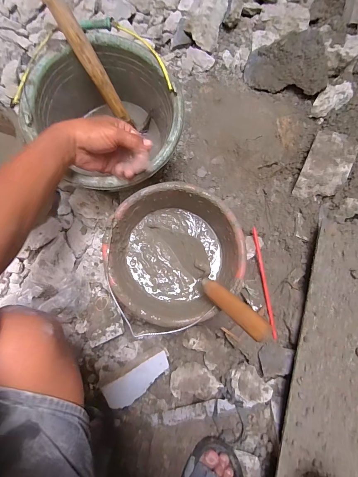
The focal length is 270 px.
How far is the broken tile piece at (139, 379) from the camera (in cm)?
55.3
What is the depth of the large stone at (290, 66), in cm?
67.5
